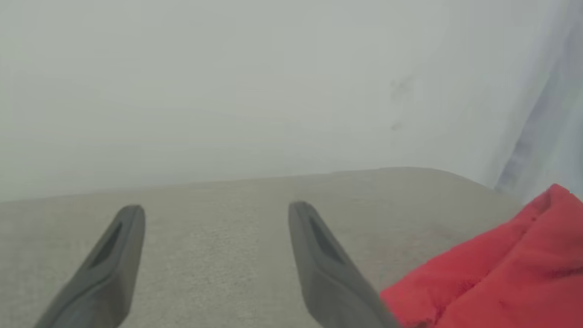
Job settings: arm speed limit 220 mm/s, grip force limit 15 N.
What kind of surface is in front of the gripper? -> It is a plain, greyish-beige surface with a rounded far corner.
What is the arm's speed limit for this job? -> The arm's speed limit is 220 mm/s.
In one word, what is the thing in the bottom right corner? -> Cloth
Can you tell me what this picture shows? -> Two dark gripper fingers reach over a plain grey-beige surface with a pale backdrop behind it and a piece of red fabric at the lower right.
Give me the depth of the spot at (555, 14). Answer in a sentence. -> That's 0.963 m.
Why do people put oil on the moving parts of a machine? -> Oil reduces friction, so the parts move smoothly and wear out more slowly.
